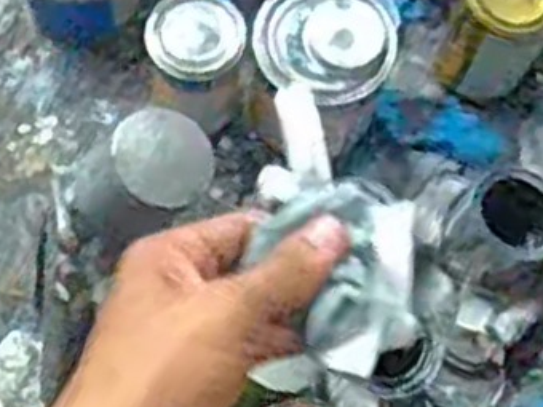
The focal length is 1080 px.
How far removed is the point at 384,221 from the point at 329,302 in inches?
1.96

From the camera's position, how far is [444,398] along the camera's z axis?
2.765ft

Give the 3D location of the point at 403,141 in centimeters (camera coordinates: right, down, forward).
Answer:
(11.0, -5.3, 92.2)

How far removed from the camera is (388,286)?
0.437 metres

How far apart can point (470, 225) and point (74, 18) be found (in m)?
0.374

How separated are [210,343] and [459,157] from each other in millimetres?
570

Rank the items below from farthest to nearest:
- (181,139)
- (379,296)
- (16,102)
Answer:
1. (16,102)
2. (181,139)
3. (379,296)

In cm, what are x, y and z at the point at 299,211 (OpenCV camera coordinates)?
(1.1, 0.3, 43.0)

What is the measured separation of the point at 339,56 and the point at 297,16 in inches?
1.79

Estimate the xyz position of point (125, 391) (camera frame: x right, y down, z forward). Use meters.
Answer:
(-0.051, 0.065, 0.374)

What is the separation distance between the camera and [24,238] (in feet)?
2.841

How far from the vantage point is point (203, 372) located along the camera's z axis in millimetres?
384

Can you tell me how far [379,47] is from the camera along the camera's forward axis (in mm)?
796

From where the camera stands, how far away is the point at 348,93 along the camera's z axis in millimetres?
796

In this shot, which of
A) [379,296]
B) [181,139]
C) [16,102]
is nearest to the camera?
[379,296]

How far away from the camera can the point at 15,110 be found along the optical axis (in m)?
0.898

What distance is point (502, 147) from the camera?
92.0 cm

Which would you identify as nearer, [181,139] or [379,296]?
[379,296]

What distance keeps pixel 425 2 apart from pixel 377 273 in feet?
1.817

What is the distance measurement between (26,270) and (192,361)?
506 millimetres

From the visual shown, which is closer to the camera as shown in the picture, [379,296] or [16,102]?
[379,296]

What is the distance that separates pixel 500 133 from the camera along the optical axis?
3.024ft
